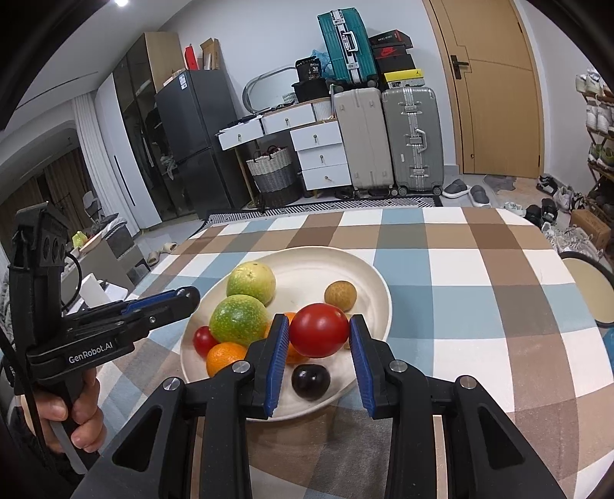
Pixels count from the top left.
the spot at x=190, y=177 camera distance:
2.46 m
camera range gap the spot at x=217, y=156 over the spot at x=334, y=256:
1.90 m
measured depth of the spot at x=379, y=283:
0.23 m
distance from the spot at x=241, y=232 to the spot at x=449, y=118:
2.51 m
